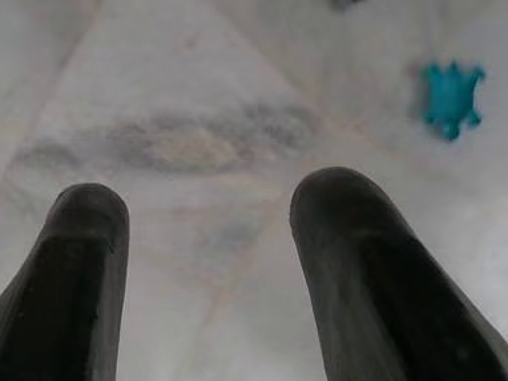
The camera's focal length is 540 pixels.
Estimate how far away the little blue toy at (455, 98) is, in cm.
62.3
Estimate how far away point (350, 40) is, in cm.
64.8
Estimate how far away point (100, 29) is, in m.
0.695
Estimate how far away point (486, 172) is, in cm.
61.9
